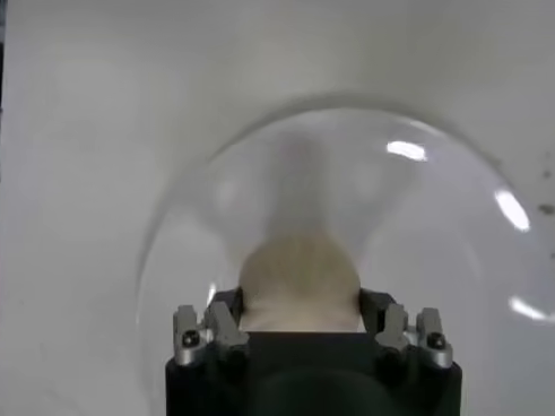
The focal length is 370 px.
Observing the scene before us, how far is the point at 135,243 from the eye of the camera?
28.2cm

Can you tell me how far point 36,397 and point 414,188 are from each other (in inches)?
12.62

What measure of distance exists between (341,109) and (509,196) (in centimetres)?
14.5

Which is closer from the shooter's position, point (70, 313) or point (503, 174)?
point (70, 313)

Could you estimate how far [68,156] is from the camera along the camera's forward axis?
0.928 feet

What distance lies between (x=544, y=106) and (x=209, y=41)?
28.8 centimetres

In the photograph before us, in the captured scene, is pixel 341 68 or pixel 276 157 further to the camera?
pixel 341 68

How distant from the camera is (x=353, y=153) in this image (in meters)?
0.280

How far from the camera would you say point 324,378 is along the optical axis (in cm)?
13.3

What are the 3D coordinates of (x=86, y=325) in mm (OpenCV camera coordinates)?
(-142, 87, 275)

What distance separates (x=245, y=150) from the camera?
26.6 centimetres

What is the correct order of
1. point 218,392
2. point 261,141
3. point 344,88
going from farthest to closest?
point 344,88
point 261,141
point 218,392

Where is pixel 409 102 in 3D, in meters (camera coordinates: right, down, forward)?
(0.110, -0.087, 0.304)

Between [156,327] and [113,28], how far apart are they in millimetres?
232

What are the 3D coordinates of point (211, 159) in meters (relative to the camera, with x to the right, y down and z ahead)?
(-0.051, -0.037, 0.290)

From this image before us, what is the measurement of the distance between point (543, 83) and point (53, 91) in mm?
403

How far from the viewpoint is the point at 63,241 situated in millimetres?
278

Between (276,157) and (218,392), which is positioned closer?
(218,392)

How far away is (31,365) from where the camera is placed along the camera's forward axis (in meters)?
0.270

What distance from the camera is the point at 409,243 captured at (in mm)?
290

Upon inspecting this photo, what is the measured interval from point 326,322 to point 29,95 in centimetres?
27.5

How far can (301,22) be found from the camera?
301mm

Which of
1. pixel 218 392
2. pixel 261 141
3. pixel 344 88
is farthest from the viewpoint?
pixel 344 88
